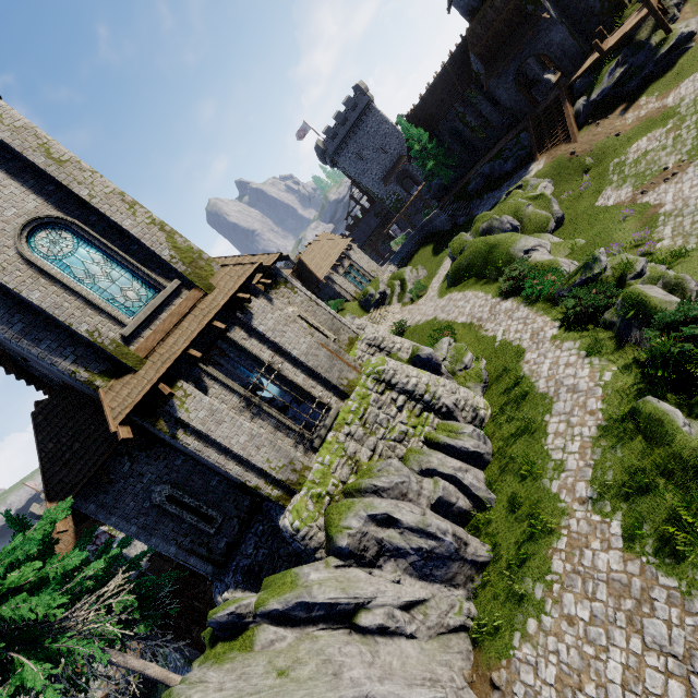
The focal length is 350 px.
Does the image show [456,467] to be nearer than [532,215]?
Yes

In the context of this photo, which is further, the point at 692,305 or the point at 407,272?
the point at 407,272

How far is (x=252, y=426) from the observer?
11461 mm

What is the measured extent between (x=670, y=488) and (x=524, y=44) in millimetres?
36280

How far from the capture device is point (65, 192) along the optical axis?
11.0 metres

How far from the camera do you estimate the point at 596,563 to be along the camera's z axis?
27.0ft

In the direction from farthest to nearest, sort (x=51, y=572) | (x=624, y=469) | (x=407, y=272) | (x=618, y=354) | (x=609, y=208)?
(x=407, y=272)
(x=609, y=208)
(x=618, y=354)
(x=624, y=469)
(x=51, y=572)

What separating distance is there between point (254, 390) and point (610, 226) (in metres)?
20.0

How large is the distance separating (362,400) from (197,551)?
7.98 meters

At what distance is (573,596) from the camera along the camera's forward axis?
8.26m

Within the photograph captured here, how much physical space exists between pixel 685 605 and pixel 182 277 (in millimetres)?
15152

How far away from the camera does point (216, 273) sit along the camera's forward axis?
12.8m

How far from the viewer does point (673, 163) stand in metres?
18.0

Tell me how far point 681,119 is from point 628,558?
2478 cm

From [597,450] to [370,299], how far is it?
81.8 feet

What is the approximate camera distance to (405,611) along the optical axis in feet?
31.9

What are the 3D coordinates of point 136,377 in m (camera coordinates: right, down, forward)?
(-6.31, 0.86, 10.38)

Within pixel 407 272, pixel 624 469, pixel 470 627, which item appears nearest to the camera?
pixel 624 469

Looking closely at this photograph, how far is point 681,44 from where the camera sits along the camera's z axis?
23.3m

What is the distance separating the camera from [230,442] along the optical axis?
11.0 meters

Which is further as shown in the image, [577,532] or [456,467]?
[456,467]

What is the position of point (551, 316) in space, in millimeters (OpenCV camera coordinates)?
(8759, -1393, 15109)

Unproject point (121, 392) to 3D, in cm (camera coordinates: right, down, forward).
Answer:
(-662, 125, 1016)
